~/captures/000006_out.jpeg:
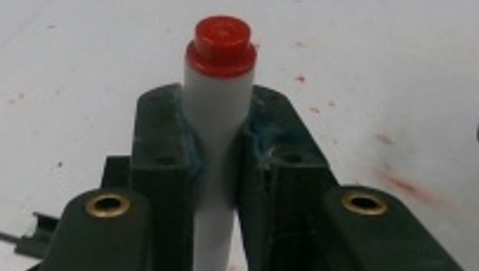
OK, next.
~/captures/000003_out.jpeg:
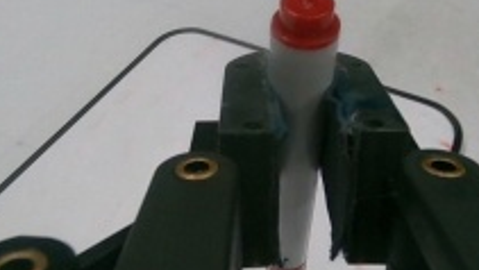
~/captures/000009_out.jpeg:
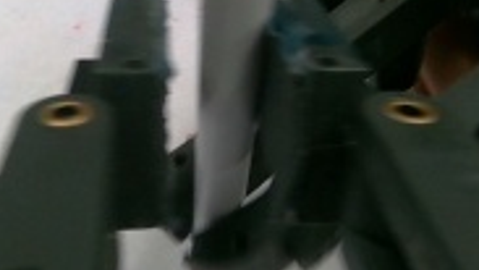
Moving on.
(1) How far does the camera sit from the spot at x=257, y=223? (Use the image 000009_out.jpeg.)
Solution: 112 mm
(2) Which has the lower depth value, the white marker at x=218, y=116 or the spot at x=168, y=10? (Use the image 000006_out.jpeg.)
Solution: the white marker at x=218, y=116
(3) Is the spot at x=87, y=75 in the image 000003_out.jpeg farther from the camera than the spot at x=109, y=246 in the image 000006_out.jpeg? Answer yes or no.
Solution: yes
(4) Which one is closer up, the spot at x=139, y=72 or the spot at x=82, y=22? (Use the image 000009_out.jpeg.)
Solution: the spot at x=139, y=72
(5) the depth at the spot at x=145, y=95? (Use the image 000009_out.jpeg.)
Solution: 81 mm
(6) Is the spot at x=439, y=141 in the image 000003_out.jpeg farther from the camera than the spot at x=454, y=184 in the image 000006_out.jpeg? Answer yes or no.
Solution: no
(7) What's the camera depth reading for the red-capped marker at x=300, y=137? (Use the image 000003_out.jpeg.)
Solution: 100 mm
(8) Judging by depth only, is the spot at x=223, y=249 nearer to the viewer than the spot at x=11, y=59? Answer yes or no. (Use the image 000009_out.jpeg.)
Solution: yes
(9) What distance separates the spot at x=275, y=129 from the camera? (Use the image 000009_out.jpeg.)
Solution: 94 mm
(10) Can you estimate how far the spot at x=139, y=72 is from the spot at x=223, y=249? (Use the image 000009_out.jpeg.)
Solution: 47 mm
